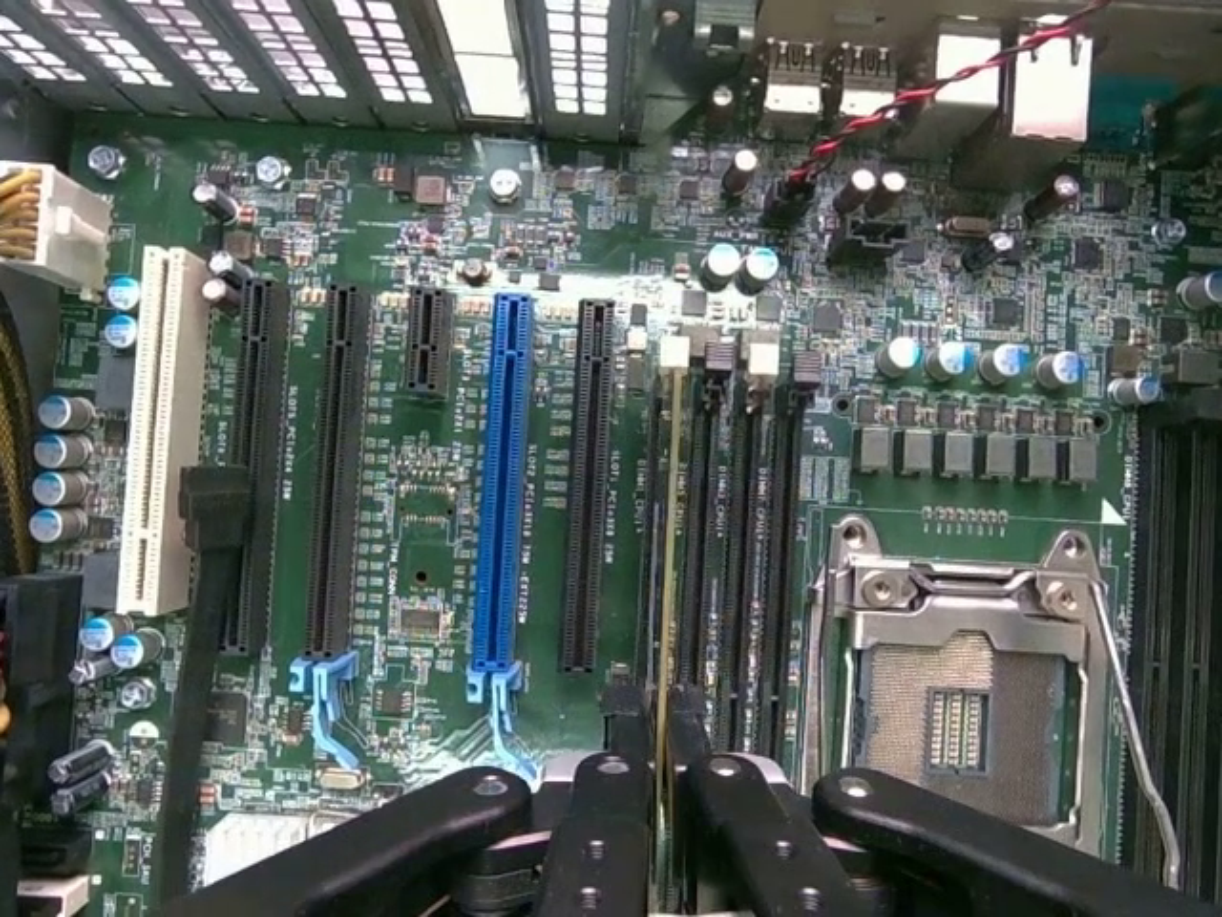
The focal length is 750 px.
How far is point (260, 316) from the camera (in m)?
0.181
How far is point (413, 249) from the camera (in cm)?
19.0
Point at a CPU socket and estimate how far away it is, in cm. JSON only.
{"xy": [955, 709], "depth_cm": 18.7}
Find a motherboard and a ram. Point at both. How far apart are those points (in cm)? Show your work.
Motherboard: at (442, 213), depth ≈ 19.1 cm
Ram: at (663, 554), depth ≈ 18.4 cm
Difference across the image ≈ 10.3 cm
Depth difference = 19.1 − 18.4 = 0.7 cm
Straight-line distance = √(difference across the image² + depth difference²) = √(10.3² + 0.7²) = 10.3 cm
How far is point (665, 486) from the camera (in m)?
0.185
